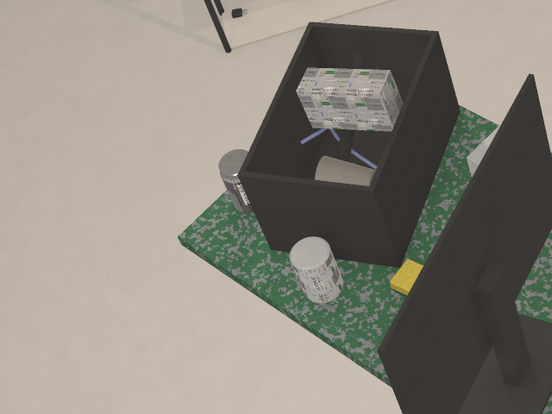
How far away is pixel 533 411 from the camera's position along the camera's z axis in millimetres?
2620

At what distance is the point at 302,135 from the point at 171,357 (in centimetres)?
107.7

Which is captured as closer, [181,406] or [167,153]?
[181,406]

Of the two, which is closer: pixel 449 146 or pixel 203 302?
pixel 449 146

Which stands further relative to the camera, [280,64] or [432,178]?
[280,64]

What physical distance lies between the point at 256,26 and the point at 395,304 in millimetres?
1914

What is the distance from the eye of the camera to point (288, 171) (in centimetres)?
300.9

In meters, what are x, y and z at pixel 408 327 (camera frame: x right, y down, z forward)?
(0.189, 0.172, 2.290)

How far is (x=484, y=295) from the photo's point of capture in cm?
247.4

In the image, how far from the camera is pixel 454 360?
2.467 metres

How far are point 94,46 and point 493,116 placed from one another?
4.198 ft

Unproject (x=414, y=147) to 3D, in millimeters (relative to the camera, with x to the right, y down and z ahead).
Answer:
(249, -108, 2887)

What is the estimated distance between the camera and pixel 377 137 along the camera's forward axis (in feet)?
10.185

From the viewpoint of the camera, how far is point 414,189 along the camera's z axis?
2913 mm

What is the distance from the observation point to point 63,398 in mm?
3958

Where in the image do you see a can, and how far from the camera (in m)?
(316, 269), 2.812 m

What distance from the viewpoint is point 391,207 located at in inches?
110.90

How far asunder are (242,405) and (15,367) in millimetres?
640
